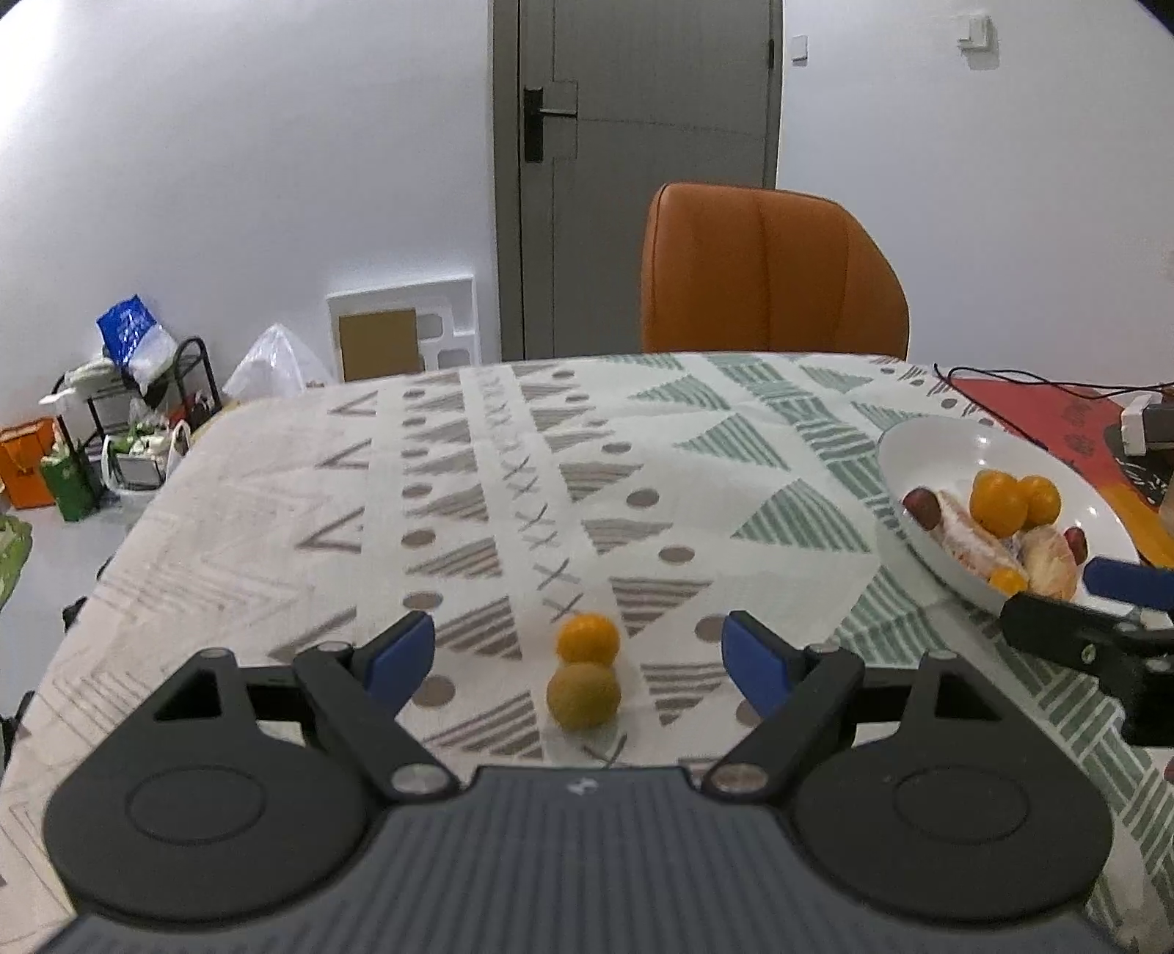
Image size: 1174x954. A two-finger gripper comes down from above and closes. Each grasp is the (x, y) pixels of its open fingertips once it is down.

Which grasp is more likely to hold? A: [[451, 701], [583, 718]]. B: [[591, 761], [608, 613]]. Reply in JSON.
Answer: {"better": "B", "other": "finger_hits_object"}

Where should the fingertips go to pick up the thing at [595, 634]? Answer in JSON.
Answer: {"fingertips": [[528, 674], [649, 684]]}

